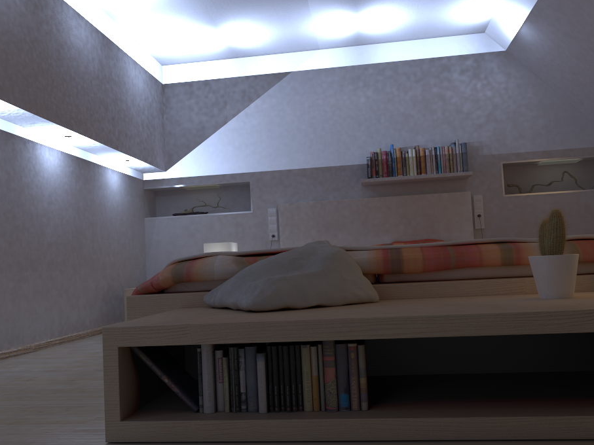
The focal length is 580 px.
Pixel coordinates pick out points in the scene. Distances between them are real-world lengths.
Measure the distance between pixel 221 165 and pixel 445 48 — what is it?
2.25m

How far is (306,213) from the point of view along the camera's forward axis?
510cm

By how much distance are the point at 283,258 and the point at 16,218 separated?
2.13 m

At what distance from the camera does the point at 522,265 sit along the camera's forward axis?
84.8 inches

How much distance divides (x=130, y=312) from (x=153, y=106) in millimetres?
3343

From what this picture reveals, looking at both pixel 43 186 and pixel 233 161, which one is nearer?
pixel 43 186

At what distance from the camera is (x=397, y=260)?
2.17 m

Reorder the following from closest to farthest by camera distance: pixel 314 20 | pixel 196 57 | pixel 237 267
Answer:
pixel 237 267 → pixel 314 20 → pixel 196 57

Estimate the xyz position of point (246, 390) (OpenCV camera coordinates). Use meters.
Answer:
(-0.14, 0.46, 1.57)

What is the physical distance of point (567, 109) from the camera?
497cm

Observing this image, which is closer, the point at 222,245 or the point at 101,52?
the point at 101,52

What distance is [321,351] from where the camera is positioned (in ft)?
5.08

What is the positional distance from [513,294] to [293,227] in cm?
318

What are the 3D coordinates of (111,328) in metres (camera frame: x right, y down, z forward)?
(-0.50, 0.28, 1.54)

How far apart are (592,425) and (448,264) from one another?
849 millimetres

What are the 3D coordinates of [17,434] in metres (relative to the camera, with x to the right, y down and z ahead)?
(-0.80, 0.61, 1.65)

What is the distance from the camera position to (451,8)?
457 centimetres

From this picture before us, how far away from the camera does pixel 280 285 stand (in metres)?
1.84

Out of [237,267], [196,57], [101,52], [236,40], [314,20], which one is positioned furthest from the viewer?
[196,57]

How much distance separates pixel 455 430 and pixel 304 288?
2.09ft

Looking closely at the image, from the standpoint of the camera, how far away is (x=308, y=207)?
5.10 m

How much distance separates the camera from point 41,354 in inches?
132

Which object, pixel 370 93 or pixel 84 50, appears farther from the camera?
pixel 370 93
